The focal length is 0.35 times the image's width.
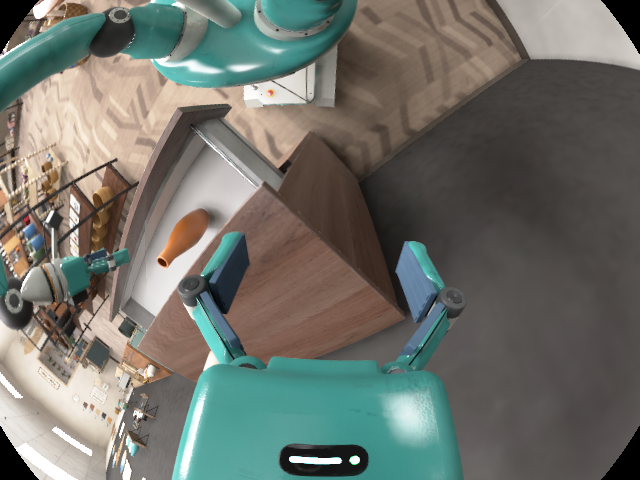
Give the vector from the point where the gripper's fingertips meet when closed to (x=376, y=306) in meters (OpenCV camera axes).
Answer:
(0.124, 0.142, 0.339)

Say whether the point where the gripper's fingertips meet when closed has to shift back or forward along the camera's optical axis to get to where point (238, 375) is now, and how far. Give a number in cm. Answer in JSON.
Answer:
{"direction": "back", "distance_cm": 8.9}

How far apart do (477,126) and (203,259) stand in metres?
1.20

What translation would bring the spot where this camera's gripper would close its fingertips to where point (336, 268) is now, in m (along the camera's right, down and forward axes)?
(0.028, 0.046, 0.279)

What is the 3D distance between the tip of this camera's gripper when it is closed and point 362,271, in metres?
0.36

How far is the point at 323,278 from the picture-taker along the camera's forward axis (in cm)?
43.1

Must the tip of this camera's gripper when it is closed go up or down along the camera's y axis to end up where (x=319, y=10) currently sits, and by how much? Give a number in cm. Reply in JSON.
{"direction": "up", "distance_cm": 37.2}

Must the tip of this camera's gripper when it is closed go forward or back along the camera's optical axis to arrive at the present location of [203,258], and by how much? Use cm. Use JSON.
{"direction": "forward", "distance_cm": 27.9}

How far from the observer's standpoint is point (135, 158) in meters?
1.31

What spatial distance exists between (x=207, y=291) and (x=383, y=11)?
1.60 meters

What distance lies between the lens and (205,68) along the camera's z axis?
1.127ft

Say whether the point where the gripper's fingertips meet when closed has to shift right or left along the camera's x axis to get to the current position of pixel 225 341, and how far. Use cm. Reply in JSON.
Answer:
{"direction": "left", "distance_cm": 3.7}

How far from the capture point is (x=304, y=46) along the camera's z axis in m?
0.33

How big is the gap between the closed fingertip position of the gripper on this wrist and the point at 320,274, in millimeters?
295

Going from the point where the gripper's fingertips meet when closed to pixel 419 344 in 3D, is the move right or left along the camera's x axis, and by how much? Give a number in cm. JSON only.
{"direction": "right", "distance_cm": 3.4}

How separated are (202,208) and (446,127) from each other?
1.25m

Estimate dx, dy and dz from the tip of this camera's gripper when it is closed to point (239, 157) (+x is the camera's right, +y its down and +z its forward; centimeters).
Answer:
(-16.8, -17.7, 28.0)

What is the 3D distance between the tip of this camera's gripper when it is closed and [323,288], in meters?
0.32

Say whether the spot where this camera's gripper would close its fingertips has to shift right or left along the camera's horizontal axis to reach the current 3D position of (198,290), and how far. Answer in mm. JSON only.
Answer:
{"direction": "left", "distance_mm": 56}

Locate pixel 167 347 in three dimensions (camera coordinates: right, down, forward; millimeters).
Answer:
(-641, 452, 707)
